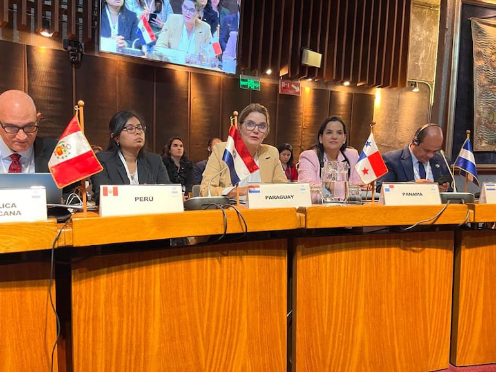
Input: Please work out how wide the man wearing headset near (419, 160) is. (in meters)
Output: approx. 0.53 metres
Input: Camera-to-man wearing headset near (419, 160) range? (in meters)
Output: approx. 3.70 metres
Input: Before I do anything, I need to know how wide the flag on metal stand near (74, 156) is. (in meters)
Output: approx. 0.17 metres
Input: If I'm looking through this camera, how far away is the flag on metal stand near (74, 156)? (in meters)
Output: approx. 1.90 metres
